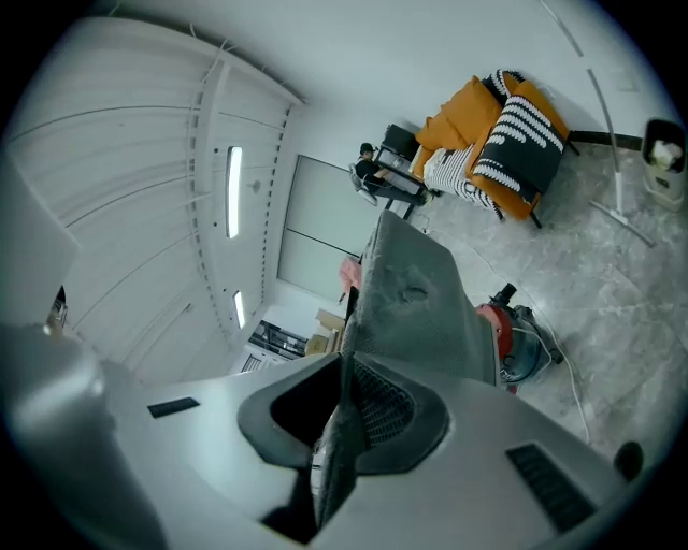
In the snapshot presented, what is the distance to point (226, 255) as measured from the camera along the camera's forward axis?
2.566m

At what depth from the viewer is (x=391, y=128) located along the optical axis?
70.78 inches

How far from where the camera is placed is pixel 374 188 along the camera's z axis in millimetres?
2410

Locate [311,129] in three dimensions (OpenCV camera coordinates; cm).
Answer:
(-63.3, -279.1, 243.2)

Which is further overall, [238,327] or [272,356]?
[272,356]

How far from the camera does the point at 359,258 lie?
13.403 ft

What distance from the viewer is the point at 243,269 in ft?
11.028

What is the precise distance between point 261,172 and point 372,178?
6.746 ft

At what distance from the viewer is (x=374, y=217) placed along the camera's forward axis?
11.358ft

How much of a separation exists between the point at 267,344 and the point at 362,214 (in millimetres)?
5333

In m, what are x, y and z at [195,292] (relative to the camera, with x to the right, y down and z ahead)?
(-2.370, 0.257, 2.041)

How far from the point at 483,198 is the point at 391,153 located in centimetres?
182.5

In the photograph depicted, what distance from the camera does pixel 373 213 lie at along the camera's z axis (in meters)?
3.411

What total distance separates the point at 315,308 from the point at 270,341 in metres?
2.151

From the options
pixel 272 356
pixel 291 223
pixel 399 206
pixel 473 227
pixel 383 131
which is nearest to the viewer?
pixel 473 227

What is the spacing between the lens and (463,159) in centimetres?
95.1

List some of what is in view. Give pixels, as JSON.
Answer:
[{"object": "grey bag", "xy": [414, 302]}]

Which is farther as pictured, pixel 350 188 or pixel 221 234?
pixel 350 188
